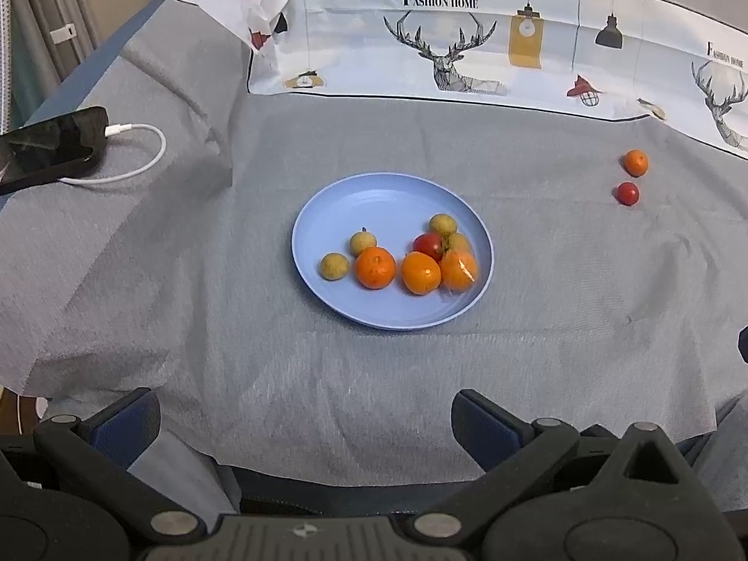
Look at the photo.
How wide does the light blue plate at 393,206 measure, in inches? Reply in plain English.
The span of the light blue plate at 393,206 from edge to edge is 7.7 inches.
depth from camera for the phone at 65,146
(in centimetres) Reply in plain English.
The phone at 65,146 appears at a camera distance of 30.9 centimetres.
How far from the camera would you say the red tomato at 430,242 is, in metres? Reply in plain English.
From the viewpoint of this photo, the red tomato at 430,242 is 0.415 metres away.
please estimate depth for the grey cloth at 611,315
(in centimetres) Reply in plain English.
From the lens, the grey cloth at 611,315 is about 38.0 centimetres away.
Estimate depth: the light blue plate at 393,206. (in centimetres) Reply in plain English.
The range from the camera to the light blue plate at 393,206 is 47.0 centimetres.
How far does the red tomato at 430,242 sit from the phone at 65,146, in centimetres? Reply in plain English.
The red tomato at 430,242 lies at a distance from the phone at 65,146 of about 33.4 centimetres.
